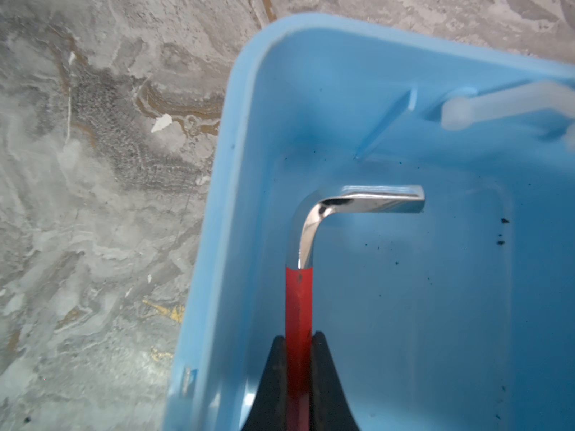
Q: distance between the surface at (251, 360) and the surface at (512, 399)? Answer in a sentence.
The surface at (512, 399) lies at a distance from the surface at (251, 360) of about 138 millimetres.

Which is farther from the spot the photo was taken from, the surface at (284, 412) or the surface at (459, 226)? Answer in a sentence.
Out of the surface at (284, 412) and the surface at (459, 226), the one further from the camera is the surface at (459, 226).

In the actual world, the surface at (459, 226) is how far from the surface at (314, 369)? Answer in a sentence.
Going straight from the surface at (459, 226) to the surface at (314, 369) covers 113 millimetres.

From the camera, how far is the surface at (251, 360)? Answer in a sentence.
The surface at (251, 360) is at a depth of 121 millimetres.

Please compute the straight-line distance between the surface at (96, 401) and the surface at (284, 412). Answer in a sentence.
The distance of the surface at (96, 401) from the surface at (284, 412) is about 116 millimetres.

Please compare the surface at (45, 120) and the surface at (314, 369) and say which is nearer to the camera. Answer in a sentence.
Between the surface at (314, 369) and the surface at (45, 120), the nearer to the camera turns out to be the surface at (314, 369).

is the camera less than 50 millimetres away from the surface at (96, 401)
No.

